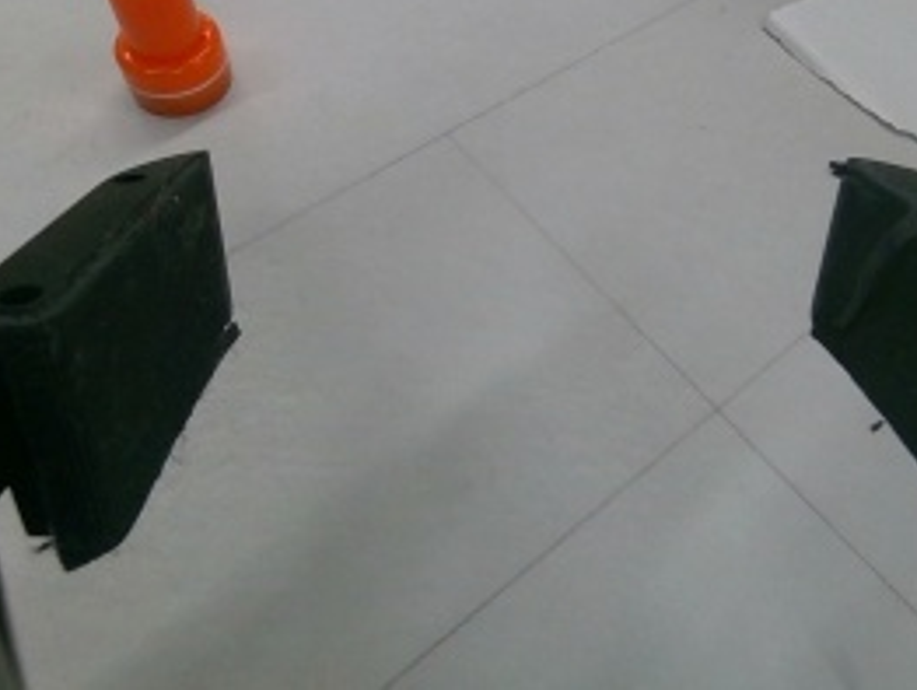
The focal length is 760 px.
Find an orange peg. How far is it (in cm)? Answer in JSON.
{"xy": [169, 43], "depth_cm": 17.9}
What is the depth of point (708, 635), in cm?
13.0
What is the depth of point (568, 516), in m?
0.14
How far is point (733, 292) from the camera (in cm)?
16.8
